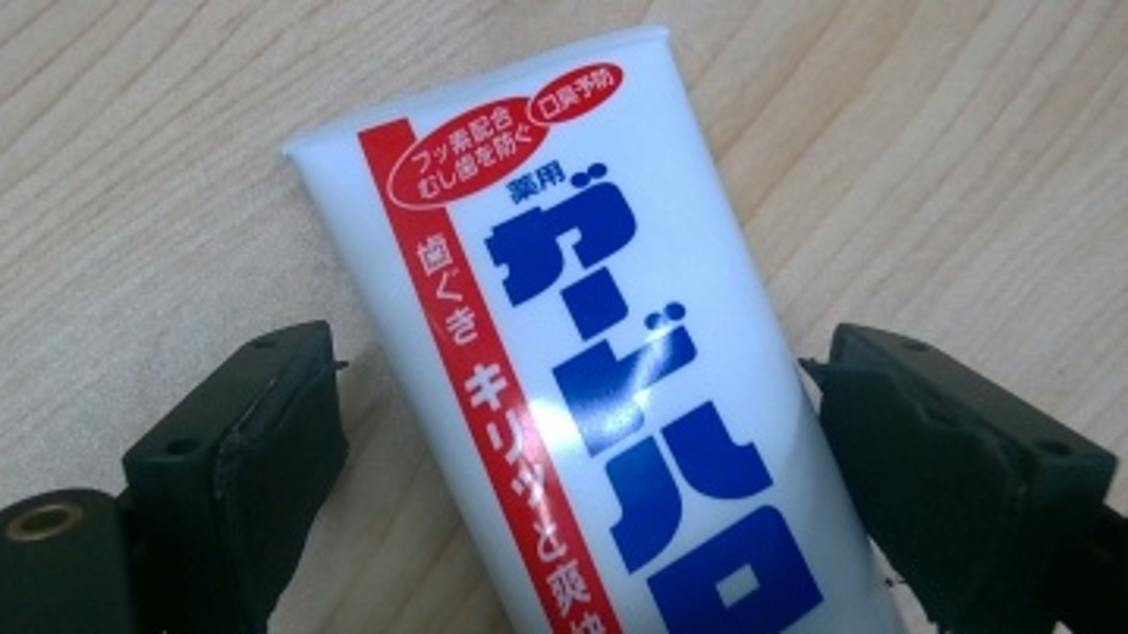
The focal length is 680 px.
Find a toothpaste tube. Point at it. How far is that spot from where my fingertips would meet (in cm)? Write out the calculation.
Where the fingertips would meet: at (589, 389), depth: about 11.2 cm
Toothpaste tube: at (516, 193), depth: about 9.1 cm
Ahead = object depth - fingertip depth = 9.1 - 11.2 = -2.1 cm
Right of the fingertips: about -1.1 cm
Down from the fingertips: about -2.7 cm
Total distance = sqrt(ahead^2 + right^2 + down^2) = sqrt((-2.1)^2 + (-1.1)^2 + (-2.7)^2) = 3.6 cm
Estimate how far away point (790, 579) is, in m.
0.082
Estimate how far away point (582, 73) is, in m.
0.097
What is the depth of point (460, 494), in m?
0.086
